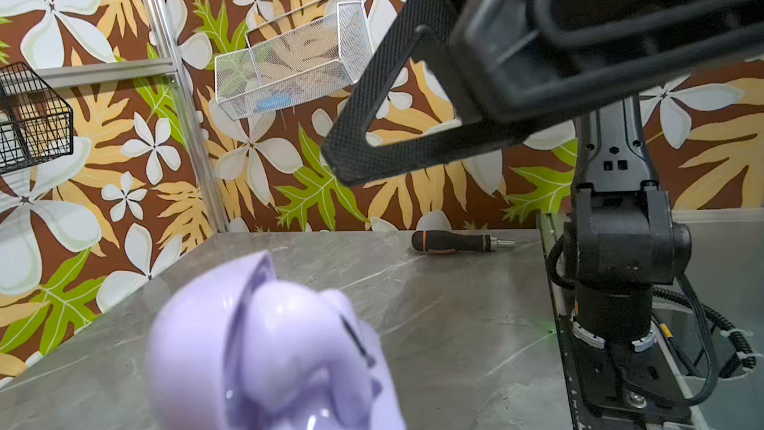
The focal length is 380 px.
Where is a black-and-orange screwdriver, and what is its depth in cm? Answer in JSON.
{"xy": [427, 241], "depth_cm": 61.4}
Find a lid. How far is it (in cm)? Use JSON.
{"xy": [207, 416], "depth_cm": 5.3}
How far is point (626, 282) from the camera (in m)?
0.329
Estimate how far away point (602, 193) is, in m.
0.337
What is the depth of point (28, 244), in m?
0.611
